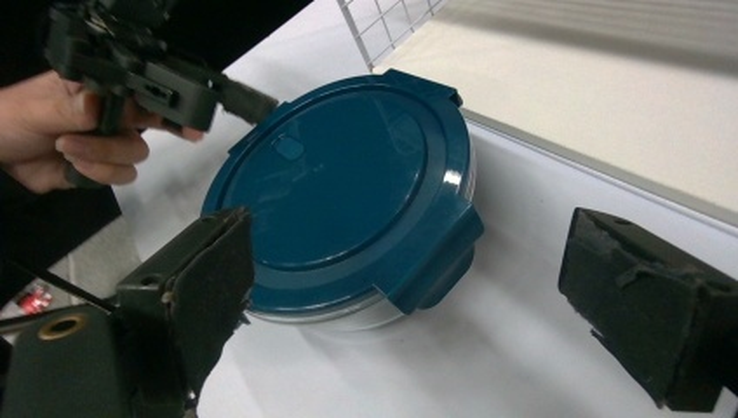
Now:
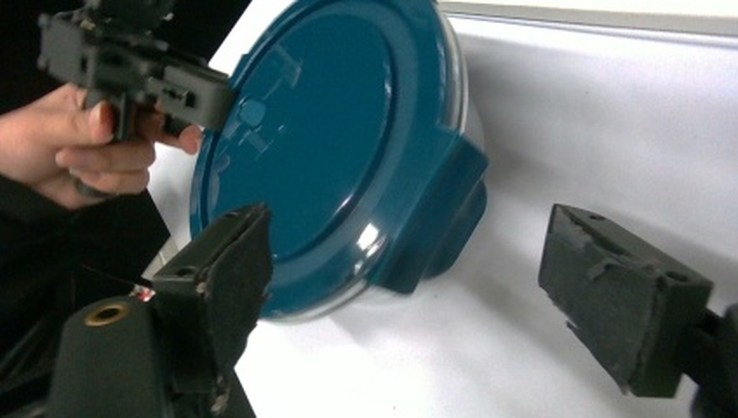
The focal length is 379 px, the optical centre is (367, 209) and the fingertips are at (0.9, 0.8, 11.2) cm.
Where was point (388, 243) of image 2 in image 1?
[400, 274]
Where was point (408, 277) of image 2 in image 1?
[411, 302]
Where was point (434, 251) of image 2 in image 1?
[430, 289]
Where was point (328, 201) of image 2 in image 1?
[352, 232]
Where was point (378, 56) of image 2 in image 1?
[414, 138]
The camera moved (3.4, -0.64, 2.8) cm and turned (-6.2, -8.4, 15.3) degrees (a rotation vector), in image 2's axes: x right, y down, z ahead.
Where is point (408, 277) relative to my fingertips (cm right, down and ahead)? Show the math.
Match in image 1: (411, 302)
Lens distortion: small
With the camera's turn undone = (411, 302) rotated by (6.2, 8.4, -15.3) degrees = (485, 240)
Parallax in x = 485 − 408 = 77 px
Pixels from centre = 485 − 367 = 118 px
Depth = (focal length × move right − pixels from centre × move ahead) ÷ parallax = (379 × 3.4 − 118 × 2.8) ÷ 77 = (1288.6 − 330.4) ÷ 77 = 958.2 ÷ 77 = 12.4 cm
Right of the camera = (x − centre x) × depth ÷ focal length = (408 − 367) × 12.4 ÷ 379 = 1.3 cm
Down from the camera = (y − centre y) × depth ÷ focal length = (277 − 209) × 12.4 ÷ 379 = 2.2 cm
Offset = (right, down, depth) − fingertips = (1.3, 2.2, 12.4) − (0.9, 0.8, 11.2) = (0.4, 1.4, 1.2) cm
Is that point where the fingertips would close? maybe
